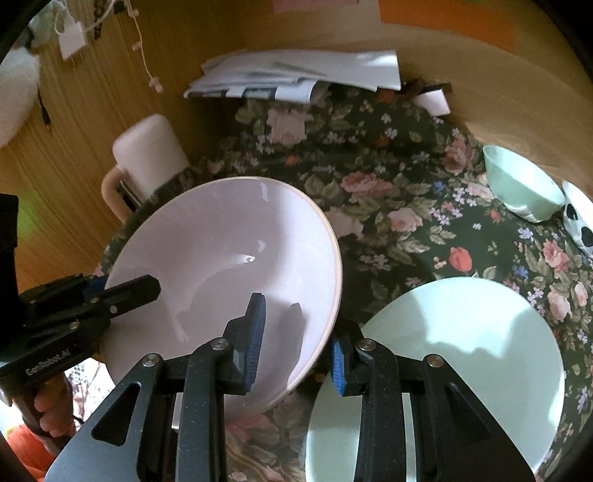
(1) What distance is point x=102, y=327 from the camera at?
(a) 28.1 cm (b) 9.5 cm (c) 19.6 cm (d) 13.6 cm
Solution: b
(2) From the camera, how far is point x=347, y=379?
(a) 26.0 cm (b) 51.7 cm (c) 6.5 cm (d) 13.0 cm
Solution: c
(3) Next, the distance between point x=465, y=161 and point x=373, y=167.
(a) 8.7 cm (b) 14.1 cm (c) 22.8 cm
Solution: b
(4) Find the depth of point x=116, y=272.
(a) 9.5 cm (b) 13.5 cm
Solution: b
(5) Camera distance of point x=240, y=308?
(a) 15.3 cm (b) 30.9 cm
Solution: a
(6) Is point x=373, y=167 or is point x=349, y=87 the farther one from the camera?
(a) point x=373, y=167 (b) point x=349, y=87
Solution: a
